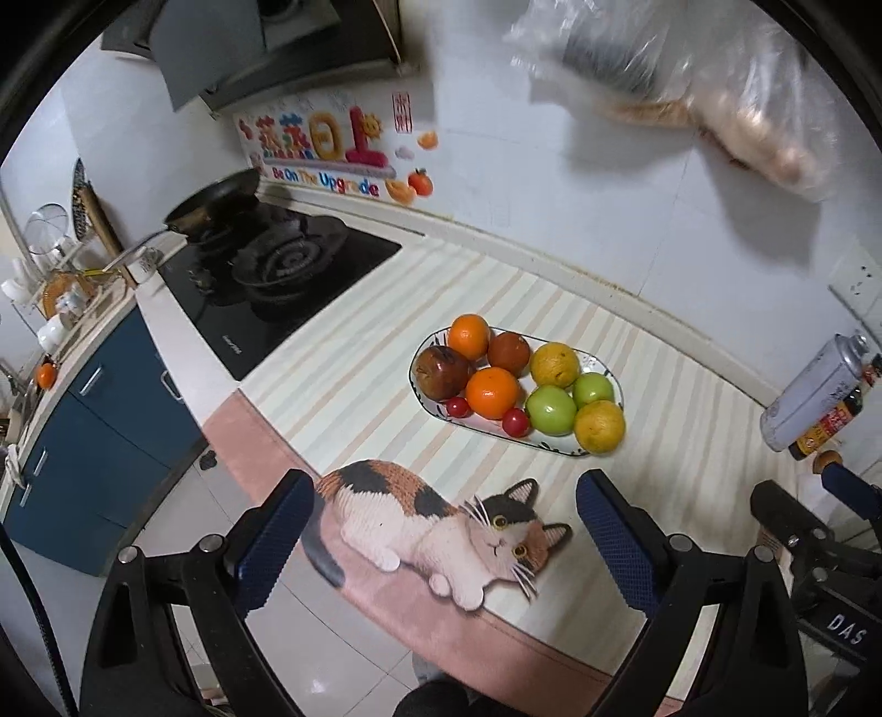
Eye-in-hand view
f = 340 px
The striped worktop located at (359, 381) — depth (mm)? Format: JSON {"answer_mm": 461}
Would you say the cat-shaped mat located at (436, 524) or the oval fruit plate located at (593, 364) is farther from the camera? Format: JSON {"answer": "oval fruit plate"}
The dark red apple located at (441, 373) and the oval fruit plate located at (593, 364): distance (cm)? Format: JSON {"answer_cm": 21}
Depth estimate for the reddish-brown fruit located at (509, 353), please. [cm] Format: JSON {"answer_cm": 41}
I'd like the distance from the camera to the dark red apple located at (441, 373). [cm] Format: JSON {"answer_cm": 38}
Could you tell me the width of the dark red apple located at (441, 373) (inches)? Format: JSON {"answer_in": 3}
